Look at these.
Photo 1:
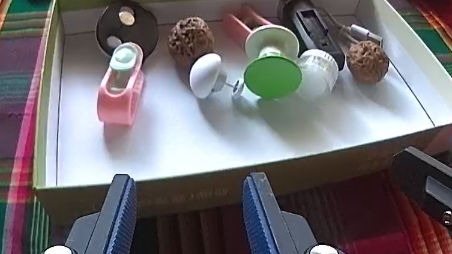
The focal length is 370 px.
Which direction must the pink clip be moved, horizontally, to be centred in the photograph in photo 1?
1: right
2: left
1
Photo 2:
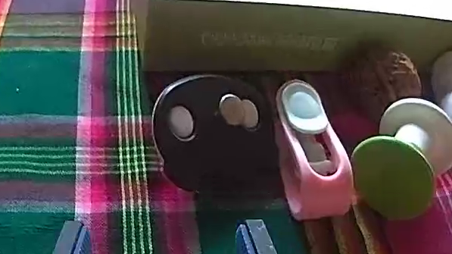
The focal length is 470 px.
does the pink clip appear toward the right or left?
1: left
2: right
2
